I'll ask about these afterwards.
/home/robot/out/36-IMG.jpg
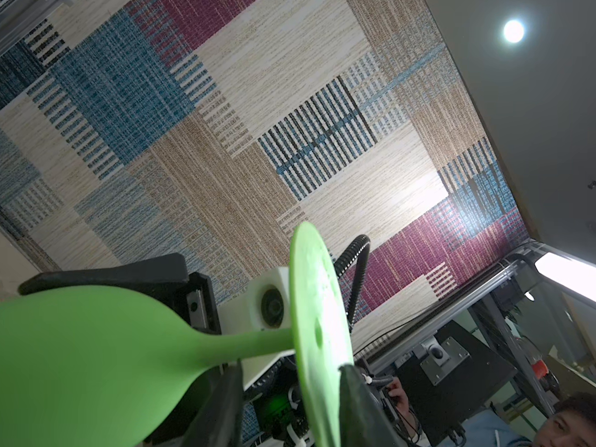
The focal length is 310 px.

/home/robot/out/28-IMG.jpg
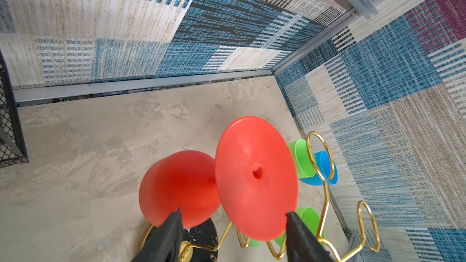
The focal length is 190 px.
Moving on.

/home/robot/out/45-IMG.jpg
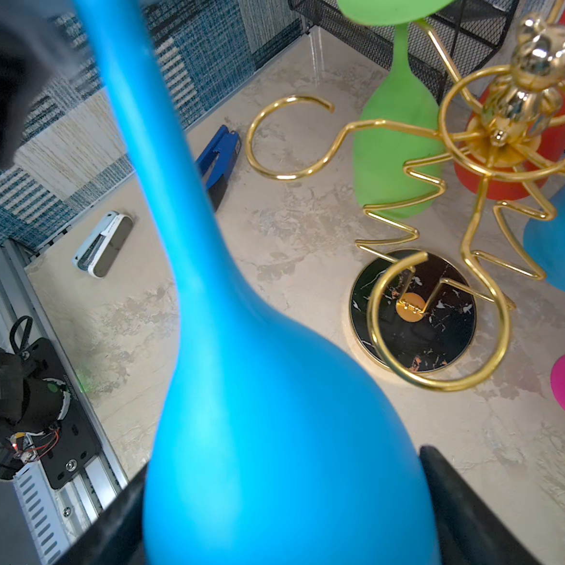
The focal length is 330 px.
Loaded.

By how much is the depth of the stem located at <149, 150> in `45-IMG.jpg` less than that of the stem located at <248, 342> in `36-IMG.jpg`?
5.3 cm.
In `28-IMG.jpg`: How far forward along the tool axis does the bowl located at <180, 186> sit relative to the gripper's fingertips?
About 6.5 cm.
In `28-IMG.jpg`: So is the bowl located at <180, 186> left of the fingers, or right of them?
Left.
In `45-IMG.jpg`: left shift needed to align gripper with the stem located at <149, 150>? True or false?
True.
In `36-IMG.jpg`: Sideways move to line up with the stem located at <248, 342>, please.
Left 1.4 cm.
